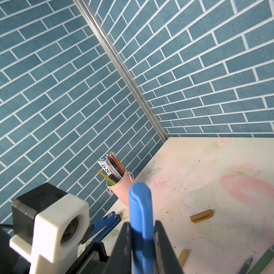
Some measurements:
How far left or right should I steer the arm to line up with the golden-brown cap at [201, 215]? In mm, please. 158 millimetres right, more or less.
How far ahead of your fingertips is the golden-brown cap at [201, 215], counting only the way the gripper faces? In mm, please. That'd be 224 millimetres.
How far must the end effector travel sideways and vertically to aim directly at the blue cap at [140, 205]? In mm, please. Adjust 0 millimetres right and 21 millimetres up.
